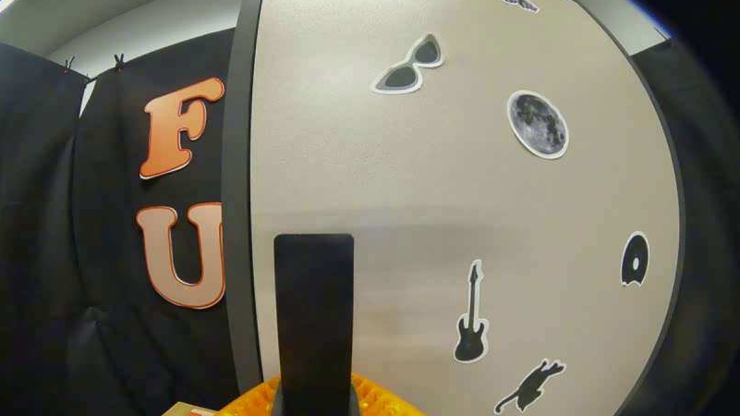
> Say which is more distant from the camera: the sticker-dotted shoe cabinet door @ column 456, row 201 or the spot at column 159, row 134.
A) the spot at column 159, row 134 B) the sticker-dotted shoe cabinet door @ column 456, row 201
A)
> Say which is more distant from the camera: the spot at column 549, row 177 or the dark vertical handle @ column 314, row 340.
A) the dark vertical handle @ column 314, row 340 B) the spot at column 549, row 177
B)
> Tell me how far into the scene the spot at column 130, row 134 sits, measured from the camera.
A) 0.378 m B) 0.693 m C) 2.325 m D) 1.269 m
B)
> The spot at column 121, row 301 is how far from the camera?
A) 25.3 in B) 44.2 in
A)
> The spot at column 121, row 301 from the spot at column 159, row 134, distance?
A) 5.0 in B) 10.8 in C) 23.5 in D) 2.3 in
C)
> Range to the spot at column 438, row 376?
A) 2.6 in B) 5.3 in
B)
